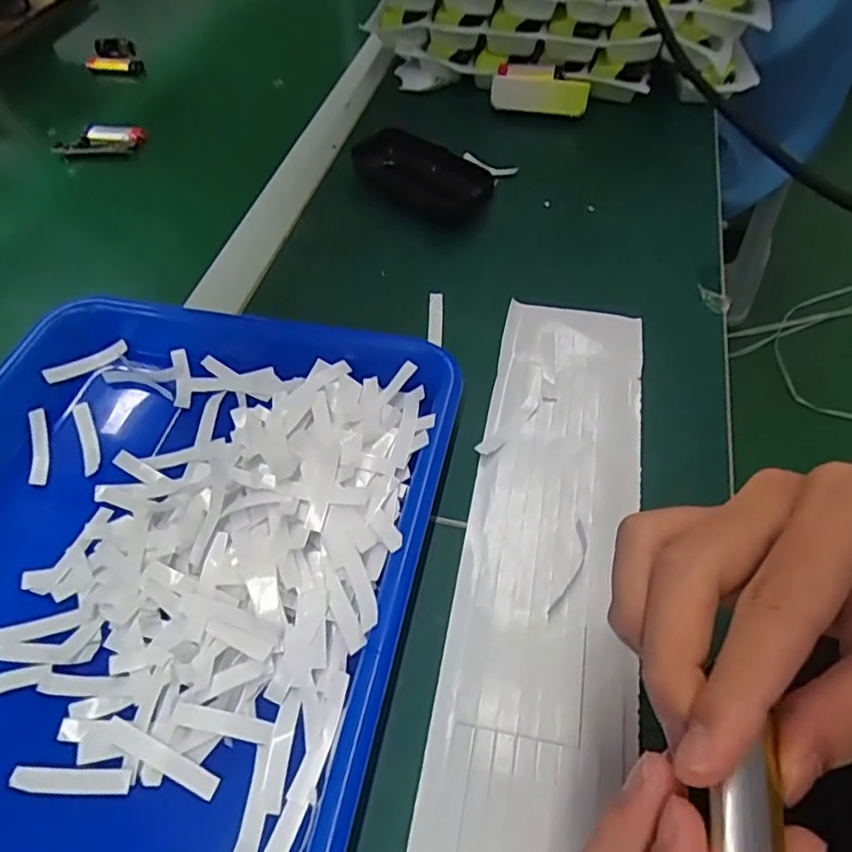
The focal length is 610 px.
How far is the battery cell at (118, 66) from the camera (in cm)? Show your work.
Edges: (85, 65), (145, 68)
Physical size ≈ 6.0 cm
Apparent size = √((145 - 85)² + (68 - 65)²) = 60 px
Depth = focal length × physical size / apparent size = 610 × 6.0 / 60 = 61.0 cm
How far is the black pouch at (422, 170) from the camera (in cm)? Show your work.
Edges: (353, 145), (485, 205)
Physical size ≈ 10.5 cm
Apparent size = √((485 - 353)² + (205 - 145)²) = 145 px
Depth = focal length × physical size / apparent size = 610 × 10.5 / 145 = 44.2 cm
